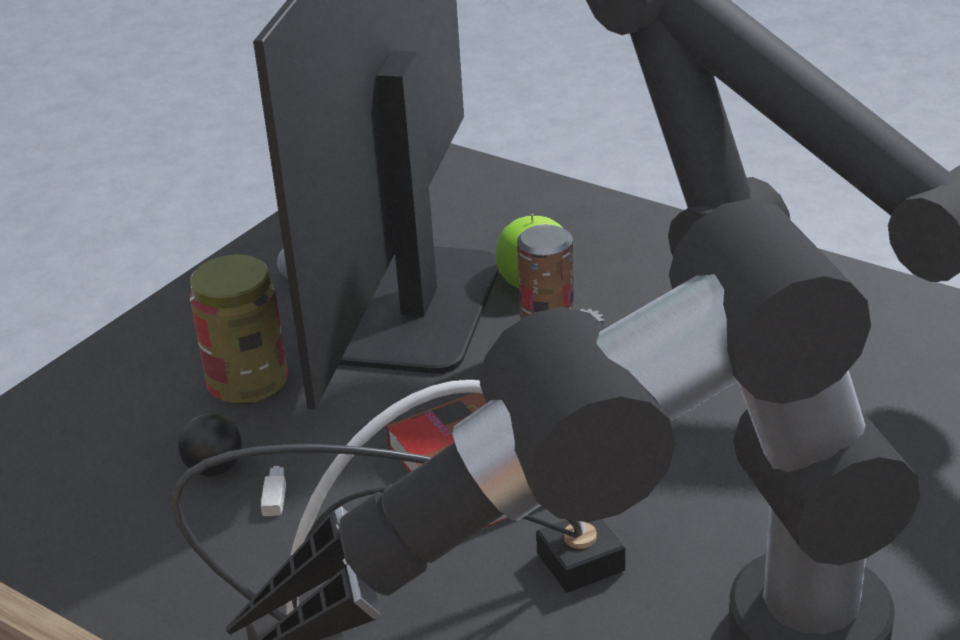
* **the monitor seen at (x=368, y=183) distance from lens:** 1.44 m
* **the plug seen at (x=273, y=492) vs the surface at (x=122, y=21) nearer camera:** the plug seen at (x=273, y=492)
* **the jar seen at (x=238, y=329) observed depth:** 1.43 m
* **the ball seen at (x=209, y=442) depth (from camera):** 1.37 m
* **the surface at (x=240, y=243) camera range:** 1.74 m
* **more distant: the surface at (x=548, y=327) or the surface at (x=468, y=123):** the surface at (x=468, y=123)
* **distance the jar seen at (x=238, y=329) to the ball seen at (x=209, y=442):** 0.12 m
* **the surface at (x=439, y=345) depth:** 1.54 m
